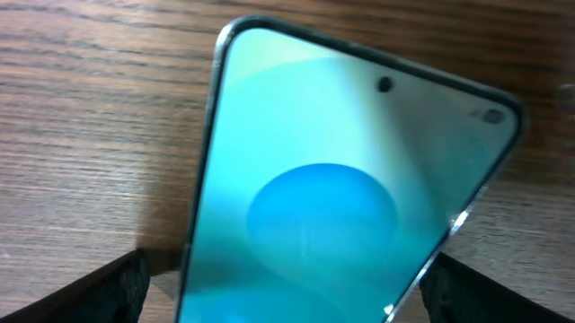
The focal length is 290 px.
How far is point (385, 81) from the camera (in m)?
0.068
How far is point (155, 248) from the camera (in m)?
0.094
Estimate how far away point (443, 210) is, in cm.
8.1
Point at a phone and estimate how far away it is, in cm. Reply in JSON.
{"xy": [360, 142], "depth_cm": 7.3}
